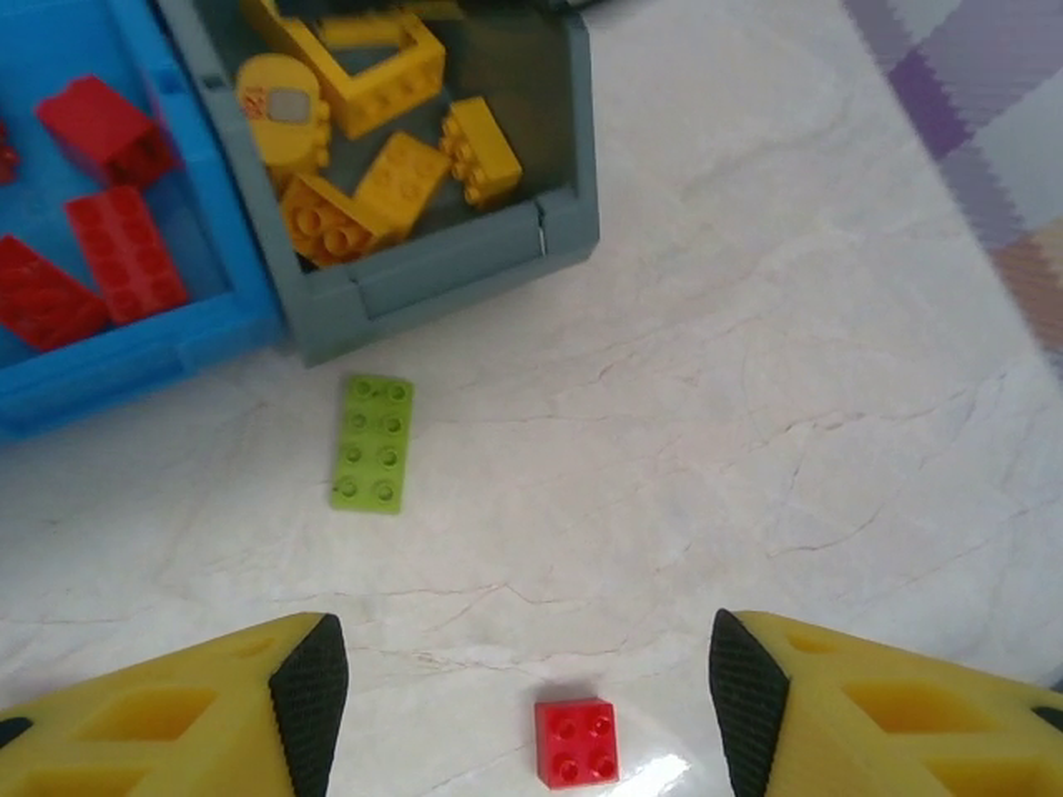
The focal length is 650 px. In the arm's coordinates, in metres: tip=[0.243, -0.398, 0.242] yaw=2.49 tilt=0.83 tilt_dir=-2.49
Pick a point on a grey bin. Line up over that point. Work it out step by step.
Grey bin: at (519, 57)
Where the gripper would land: (390, 636)
Gap right in the picture ≈ 0.034 m
Gap up in the picture ≈ 0.247 m
Picture right, in the arm's axes = (cos(yaw), sin(yaw)) = (cos(2.49), sin(2.49)) = (-0.795, 0.606)
Picture up, in the arm's axes = (-sin(yaw), cos(yaw)) = (-0.606, -0.795)
Move = gap right × picture right + gap up × picture up = 0.034 × (-0.795, 0.606) + 0.247 × (-0.606, -0.795) = (-0.177, -0.176) m
New position = tip + move = (0.243, -0.398) + (-0.177, -0.176) = (0.066, -0.574) m
Distance to move = √((-0.177)² + (-0.176)²) = 0.250 m
Lined up already (within 0.02 m)? 0.250 ≥ 0.02, so no
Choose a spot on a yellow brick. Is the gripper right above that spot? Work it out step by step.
Yellow brick: at (485, 165)
Where the gripper would land: (390, 636)
Gap right in the picture ≈ 0.030 m
Gap up in the picture ≈ 0.226 m
Picture right, in the arm's axes = (cos(yaw), sin(yaw)) = (cos(2.49), sin(2.49)) = (-0.795, 0.606)
Picture up, in the arm's axes = (-sin(yaw), cos(yaw)) = (-0.606, -0.795)
Move = gap right × picture right + gap up × picture up = 0.030 × (-0.795, 0.606) + 0.226 × (-0.606, -0.795) = (-0.161, -0.161) m
New position = tip + move = (0.243, -0.398) + (-0.161, -0.161) = (0.082, -0.559) m
Distance to move = √((-0.161)² + (-0.161)²) = 0.228 m
Lined up (within 0.02 m)? 0.228 ≥ 0.02, so no
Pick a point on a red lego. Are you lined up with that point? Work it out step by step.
Red lego: at (120, 239)
Where the gripper would land: (390, 636)
Gap right in the picture ≈ -0.132 m
Gap up in the picture ≈ 0.168 m
Picture right, in the arm's axes = (cos(yaw), sin(yaw)) = (cos(2.49), sin(2.49)) = (-0.795, 0.606)
Picture up, in the arm's axes = (-sin(yaw), cos(yaw)) = (-0.606, -0.795)
Move = gap right × picture right + gap up × picture up = -0.132 × (-0.795, 0.606) + 0.168 × (-0.606, -0.795) = (0.003, -0.214) m
New position = tip + move = (0.243, -0.398) + (0.003, -0.214) = (0.246, -0.612) m
Distance to move = √(0.003² + (-0.214)²) = 0.214 m
Lined up (within 0.02 m)? 0.214 ≥ 0.02, so no
